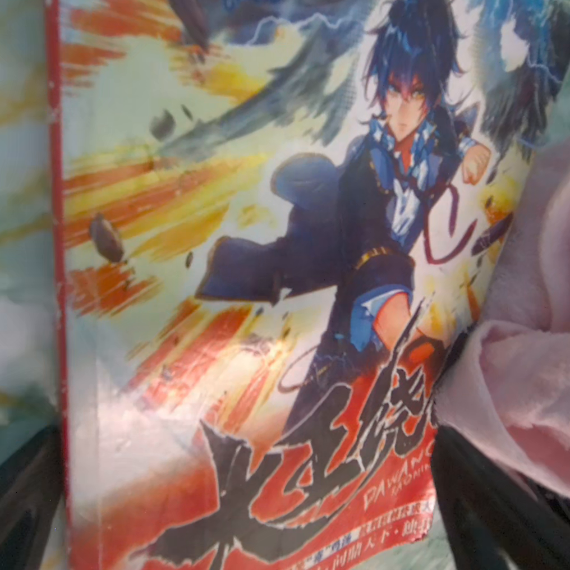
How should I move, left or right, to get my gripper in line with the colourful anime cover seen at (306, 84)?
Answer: Right.
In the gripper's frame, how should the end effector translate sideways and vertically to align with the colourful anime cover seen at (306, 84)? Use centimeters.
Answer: Right: 1.6 centimeters and up: 7.7 centimeters.
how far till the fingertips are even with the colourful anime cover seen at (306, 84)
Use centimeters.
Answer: 3.7 centimeters.
